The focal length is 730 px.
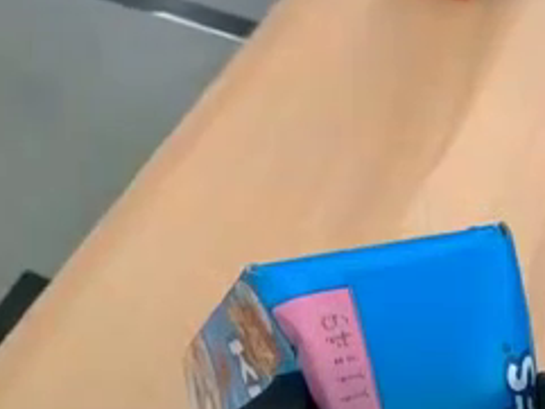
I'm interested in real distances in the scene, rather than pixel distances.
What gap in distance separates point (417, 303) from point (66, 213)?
1.407 metres

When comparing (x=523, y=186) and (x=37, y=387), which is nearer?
(x=37, y=387)

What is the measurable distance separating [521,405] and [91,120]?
155.1 cm

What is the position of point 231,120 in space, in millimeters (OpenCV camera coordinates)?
(-16, -35, 319)

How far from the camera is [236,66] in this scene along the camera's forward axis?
338 millimetres

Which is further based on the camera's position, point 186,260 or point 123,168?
point 123,168

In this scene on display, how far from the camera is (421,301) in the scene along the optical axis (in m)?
0.101

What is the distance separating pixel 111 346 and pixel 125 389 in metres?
0.018

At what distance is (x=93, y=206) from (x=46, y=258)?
13.4 centimetres

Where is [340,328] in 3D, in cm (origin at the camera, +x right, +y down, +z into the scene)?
(0.9, 1.7, 9.8)

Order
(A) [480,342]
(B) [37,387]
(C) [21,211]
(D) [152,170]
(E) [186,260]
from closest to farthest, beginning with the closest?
(A) [480,342] < (B) [37,387] < (E) [186,260] < (D) [152,170] < (C) [21,211]

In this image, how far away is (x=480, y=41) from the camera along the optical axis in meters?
0.333

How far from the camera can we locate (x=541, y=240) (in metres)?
0.270

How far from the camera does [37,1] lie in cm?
183.3

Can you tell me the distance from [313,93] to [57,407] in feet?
0.541

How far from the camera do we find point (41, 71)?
1689mm

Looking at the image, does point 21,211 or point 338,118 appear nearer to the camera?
point 338,118

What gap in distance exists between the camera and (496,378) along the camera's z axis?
0.097 metres

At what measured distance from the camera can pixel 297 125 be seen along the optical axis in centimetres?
31.4

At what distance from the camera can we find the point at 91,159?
1524mm

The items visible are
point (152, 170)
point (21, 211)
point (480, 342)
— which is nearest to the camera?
point (480, 342)

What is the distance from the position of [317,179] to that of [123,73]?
1.430 m

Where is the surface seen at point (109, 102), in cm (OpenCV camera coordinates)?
(-33.4, -20.8, 160.9)
